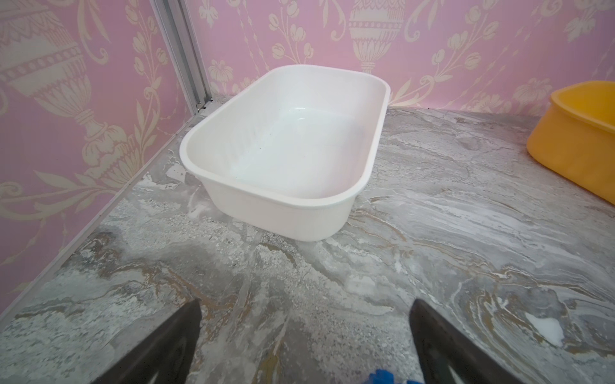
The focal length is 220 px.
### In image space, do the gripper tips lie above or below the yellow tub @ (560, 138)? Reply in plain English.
The gripper tips appear below the yellow tub @ (560, 138) in the image.

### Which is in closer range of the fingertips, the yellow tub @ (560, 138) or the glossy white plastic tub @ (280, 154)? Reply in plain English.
The nearer one: the glossy white plastic tub.

